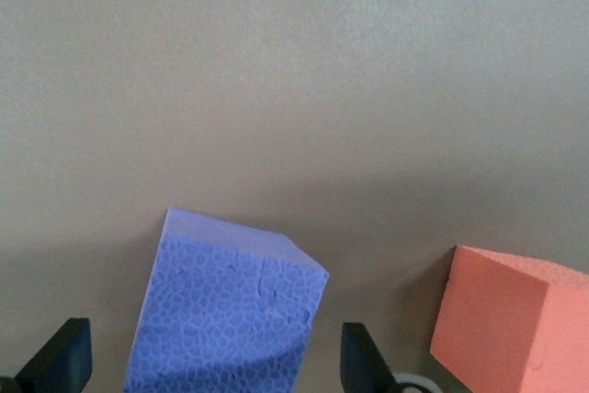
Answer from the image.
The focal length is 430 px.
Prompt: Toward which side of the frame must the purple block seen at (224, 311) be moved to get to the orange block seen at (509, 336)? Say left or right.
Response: right

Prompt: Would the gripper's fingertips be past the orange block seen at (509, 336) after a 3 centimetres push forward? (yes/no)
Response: yes

